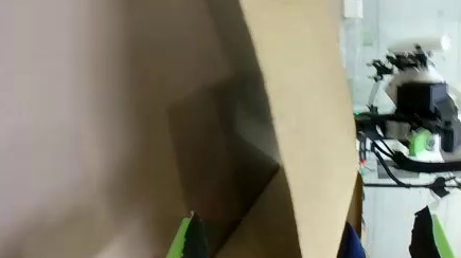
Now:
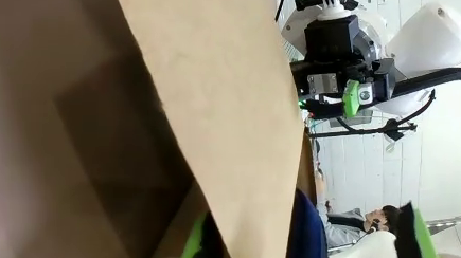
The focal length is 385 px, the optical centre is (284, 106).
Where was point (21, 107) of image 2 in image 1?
[142, 110]
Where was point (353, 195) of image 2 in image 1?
[391, 249]
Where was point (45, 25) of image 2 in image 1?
[166, 49]
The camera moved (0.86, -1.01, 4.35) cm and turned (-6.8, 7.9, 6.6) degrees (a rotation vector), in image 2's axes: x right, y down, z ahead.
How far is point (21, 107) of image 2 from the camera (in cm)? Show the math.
Same point in image 1: (142, 110)
Lens distortion: too large to triangulate
Depth by eye ~ 12.9 cm
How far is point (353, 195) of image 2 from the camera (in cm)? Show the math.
Same point in image 1: (391, 249)
Lens distortion: too large to triangulate
Depth by eye ~ 379.6 cm
